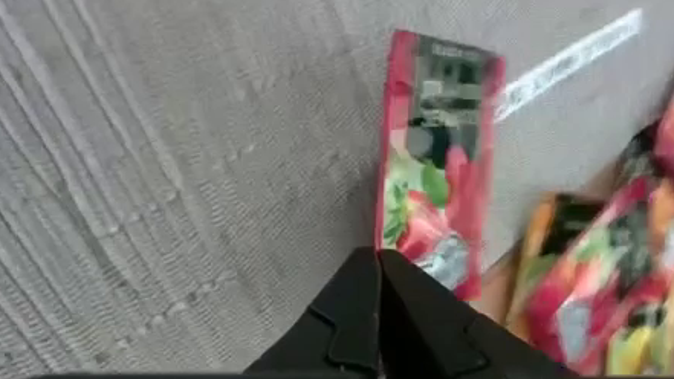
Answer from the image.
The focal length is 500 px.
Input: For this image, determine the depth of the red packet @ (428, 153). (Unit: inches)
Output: approximately 5.0 in
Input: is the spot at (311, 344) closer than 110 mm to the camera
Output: yes
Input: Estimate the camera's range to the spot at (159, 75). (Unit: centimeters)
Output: approximately 10.0 cm
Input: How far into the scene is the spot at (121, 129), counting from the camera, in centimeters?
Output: approximately 9.7 cm
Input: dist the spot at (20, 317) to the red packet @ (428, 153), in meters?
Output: approximately 0.096 m
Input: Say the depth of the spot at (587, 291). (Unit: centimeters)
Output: approximately 18.4 cm
